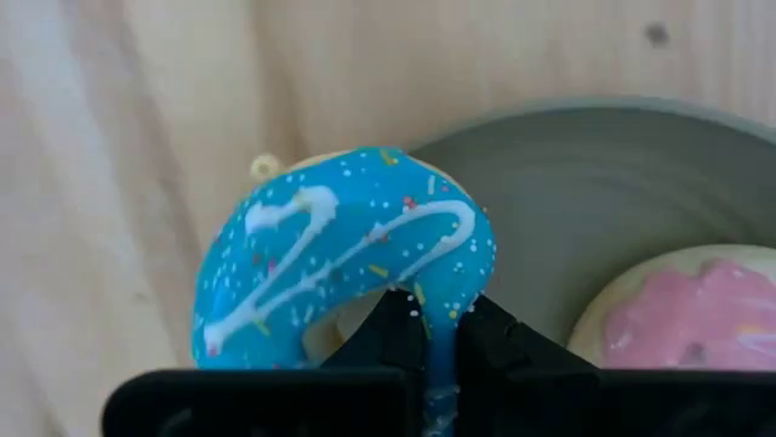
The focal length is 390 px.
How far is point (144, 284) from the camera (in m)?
0.14
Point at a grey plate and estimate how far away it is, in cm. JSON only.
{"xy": [606, 193], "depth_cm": 11.2}
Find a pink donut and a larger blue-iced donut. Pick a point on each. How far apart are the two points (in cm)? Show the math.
Pink donut: at (690, 318), depth: about 9.7 cm
Larger blue-iced donut: at (346, 248), depth: about 8.2 cm
Gap in the image plane: about 8.6 cm
Depth gap = 9.7 - 8.2 = 1.5 cm
Distance = sqrt(gap in the image plane^2 + depth gap^2) = sqrt(8.6^2 + 1.5^2) = 8.7 cm
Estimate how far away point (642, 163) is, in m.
0.11
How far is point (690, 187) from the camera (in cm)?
10.9
